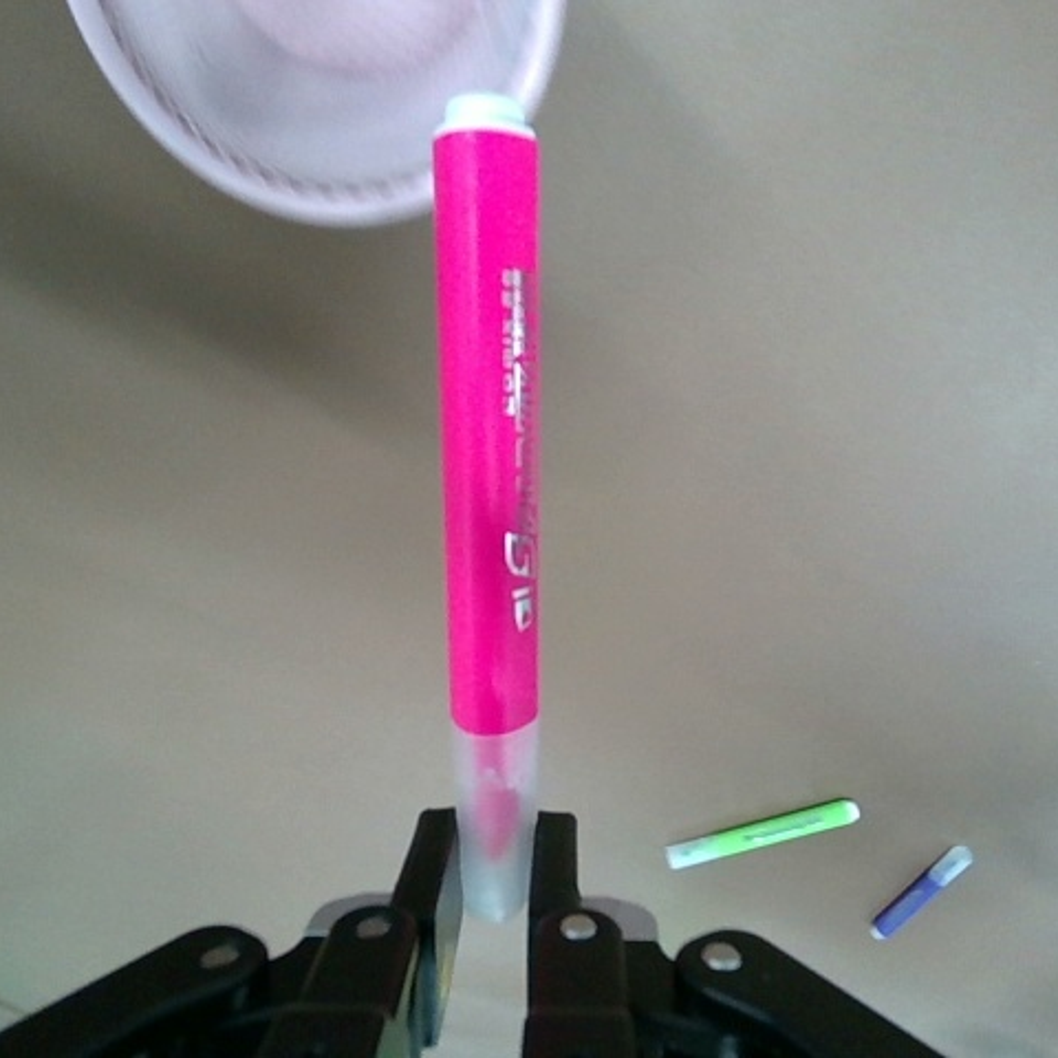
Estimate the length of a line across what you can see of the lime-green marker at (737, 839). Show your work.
Actual size ≈ 13.4 cm
Edges: (667, 859), (858, 807)
Size in pixels = √((858 − 667)² + (859 − 807)²) = 198 px
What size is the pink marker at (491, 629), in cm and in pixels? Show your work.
Actual size ≈ 13.2 cm
Edges: (485, 95), (495, 919)
Size in pixels = √((495 − 485)² + (919 − 95)²) = 824 px
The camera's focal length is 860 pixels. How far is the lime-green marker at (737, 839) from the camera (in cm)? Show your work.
Distance from the camera = focal length × actual size ÷ size in pixels = 860 × 13.4 ÷ 198 = 58.2 cm
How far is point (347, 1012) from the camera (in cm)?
9.3
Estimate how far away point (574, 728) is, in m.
0.48
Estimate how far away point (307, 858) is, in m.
0.54
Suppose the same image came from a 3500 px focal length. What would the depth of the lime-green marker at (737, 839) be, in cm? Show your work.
Distance from the camera = focal length × actual size ÷ size in pixels = 3500 × 13.4 ÷ 198 = 236.9 cm
